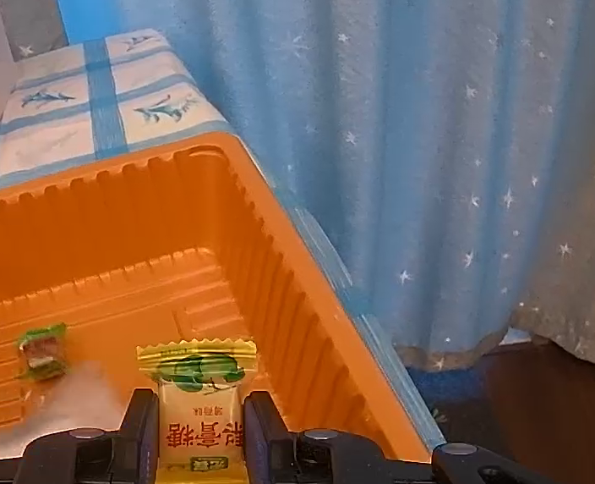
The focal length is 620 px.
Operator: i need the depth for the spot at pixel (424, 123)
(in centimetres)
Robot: I'd say 86.9 centimetres.
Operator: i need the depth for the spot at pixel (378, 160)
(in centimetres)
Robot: I'd say 85.7 centimetres.
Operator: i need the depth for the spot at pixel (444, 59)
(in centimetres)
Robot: I'd say 82.2 centimetres.
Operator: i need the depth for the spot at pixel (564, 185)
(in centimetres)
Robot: I'd say 99.4 centimetres.
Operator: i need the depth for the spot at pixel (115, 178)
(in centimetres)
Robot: I'd say 36.3 centimetres.
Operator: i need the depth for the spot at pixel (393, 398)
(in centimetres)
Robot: I'd say 22.2 centimetres.
